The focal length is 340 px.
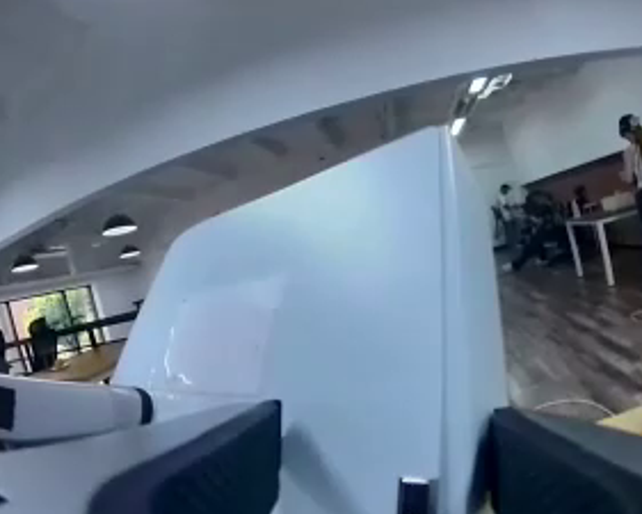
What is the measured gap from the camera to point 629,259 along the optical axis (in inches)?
133.72

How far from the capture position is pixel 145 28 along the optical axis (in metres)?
2.82

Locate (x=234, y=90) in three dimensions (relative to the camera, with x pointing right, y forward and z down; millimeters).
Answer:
(-759, 2704, -1371)

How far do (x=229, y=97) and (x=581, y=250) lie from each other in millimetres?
5417

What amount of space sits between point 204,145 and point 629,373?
347.9 cm

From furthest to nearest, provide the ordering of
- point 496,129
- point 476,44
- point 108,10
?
point 496,129
point 108,10
point 476,44

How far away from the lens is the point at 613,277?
303.2 cm

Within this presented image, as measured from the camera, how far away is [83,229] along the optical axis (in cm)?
667.4

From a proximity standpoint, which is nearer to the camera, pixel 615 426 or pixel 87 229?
pixel 615 426

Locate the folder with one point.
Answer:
(341, 403)

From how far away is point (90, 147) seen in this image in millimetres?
3106

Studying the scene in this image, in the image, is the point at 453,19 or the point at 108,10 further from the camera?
the point at 108,10

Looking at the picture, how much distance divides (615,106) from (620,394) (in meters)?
4.01

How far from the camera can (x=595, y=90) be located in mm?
3513

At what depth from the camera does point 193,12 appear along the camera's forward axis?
2.71m

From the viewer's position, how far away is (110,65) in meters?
2.95

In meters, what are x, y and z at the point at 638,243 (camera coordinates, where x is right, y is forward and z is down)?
(4.552, 3.674, -0.145)

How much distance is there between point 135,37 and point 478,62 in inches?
123.80
